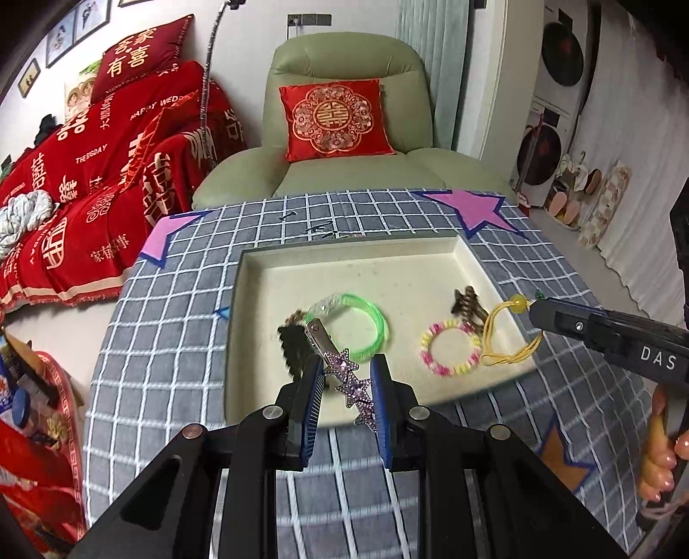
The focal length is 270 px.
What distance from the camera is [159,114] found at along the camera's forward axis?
1.875 feet

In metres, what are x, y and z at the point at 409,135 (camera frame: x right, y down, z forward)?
(0.274, -0.706, 1.005)

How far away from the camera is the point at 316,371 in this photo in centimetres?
10.7

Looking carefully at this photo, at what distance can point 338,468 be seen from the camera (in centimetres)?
18.3

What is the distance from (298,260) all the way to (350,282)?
7.2cm

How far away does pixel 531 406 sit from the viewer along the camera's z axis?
0.694 feet

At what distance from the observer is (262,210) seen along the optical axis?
43.5cm

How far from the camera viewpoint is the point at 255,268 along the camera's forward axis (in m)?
0.319

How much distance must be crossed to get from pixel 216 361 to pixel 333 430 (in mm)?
136

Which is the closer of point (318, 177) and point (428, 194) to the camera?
point (428, 194)

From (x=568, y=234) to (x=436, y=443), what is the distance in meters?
2.344

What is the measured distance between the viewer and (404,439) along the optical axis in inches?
2.85

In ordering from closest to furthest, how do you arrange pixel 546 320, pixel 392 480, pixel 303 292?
1. pixel 546 320
2. pixel 392 480
3. pixel 303 292

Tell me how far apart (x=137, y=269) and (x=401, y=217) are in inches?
17.57

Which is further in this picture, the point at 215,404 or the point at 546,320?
the point at 215,404

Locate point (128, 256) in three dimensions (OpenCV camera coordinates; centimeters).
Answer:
(-89.2, -15.2, 80.0)

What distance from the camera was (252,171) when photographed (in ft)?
2.304

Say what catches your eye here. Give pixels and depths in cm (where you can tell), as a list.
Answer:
- tray (467,258): 32.8 cm
- green bangle (366,327)
- star hair clip (350,381): 13.1 cm
